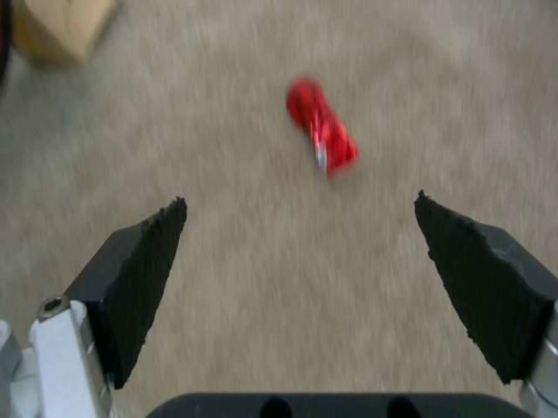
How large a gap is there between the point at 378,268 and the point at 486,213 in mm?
202

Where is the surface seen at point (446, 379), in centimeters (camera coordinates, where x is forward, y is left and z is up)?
(35.3, -20.8, -15.8)

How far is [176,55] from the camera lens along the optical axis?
48.4 centimetres

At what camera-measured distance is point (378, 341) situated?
1.185 ft

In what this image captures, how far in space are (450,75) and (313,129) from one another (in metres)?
0.331

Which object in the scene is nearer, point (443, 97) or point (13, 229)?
point (13, 229)

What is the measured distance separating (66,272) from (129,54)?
28.2cm

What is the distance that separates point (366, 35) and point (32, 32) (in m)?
0.550

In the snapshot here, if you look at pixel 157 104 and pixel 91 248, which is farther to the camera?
pixel 157 104

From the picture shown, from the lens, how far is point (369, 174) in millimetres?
445

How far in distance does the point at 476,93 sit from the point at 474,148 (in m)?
0.105

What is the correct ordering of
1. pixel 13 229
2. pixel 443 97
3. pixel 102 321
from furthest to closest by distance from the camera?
1. pixel 443 97
2. pixel 13 229
3. pixel 102 321

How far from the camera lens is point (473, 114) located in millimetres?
517

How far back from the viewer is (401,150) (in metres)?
0.468

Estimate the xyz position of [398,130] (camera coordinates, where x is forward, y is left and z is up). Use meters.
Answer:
(0.483, -0.201, 0.103)

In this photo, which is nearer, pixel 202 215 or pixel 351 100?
pixel 202 215

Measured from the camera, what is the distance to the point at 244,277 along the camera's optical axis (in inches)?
14.57

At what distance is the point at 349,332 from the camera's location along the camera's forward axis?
36.1 centimetres

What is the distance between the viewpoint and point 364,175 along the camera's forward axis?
443mm

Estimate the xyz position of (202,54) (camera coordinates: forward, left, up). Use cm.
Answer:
(49.1, 13.4, 20.4)

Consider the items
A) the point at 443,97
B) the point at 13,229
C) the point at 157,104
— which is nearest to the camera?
the point at 13,229

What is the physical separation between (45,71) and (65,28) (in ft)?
0.197

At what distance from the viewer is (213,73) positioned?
0.480 meters
